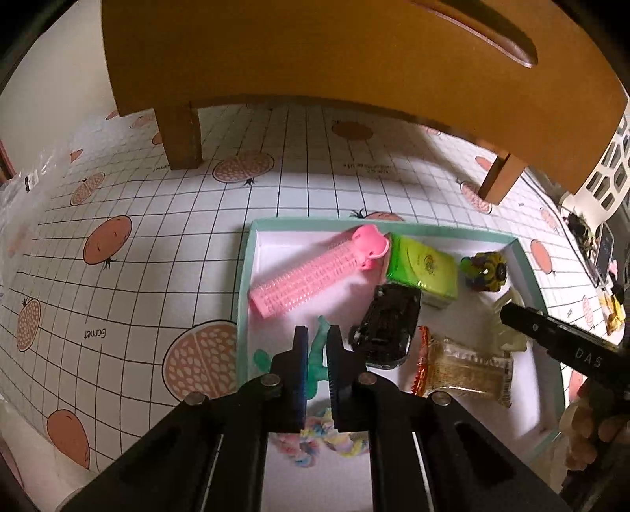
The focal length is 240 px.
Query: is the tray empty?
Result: No, there are several small items in it.
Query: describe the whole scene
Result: A shallow tray with a green rim sits on a white grid-patterned cloth printed with fruit, holding a pink plastic item, a black toy car, a green packet and other small things. Black gripper fingers reach in from the bottom, and a curved wooden piece with short legs stands behind the tray. A hand is partly visible at the right edge.
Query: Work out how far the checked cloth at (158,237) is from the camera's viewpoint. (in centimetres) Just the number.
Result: 20.0
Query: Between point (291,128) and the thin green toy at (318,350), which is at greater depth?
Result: point (291,128)
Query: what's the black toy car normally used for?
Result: It's for kids to play with, usually by rolling it around.
